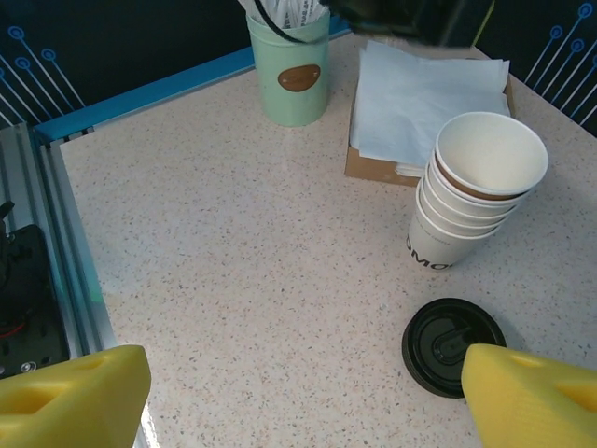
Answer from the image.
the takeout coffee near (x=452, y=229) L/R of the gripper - Right
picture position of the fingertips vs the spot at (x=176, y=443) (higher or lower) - Higher
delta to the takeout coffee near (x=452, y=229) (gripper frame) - 13.7 cm to the right, 7.6 cm down, 23.0 cm forward
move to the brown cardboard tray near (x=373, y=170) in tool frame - 9.4 cm to the right, 7.3 cm down, 39.7 cm forward
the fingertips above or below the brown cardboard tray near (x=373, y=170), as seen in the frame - Below
